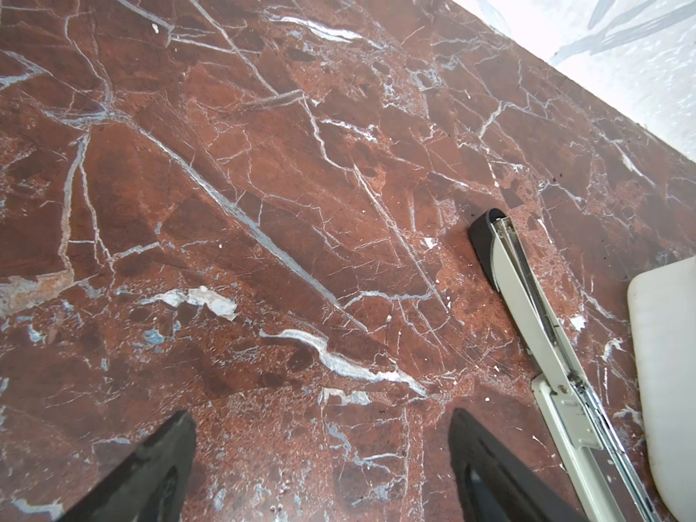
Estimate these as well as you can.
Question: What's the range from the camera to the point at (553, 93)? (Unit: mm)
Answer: 440 millimeters

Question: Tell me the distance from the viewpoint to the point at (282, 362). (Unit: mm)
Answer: 186 millimeters

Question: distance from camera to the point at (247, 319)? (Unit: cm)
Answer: 18.5 centimeters

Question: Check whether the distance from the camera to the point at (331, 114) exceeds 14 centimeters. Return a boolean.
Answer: true

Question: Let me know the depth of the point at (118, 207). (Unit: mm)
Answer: 173 millimeters

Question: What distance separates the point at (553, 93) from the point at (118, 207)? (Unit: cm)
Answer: 54.2 centimeters

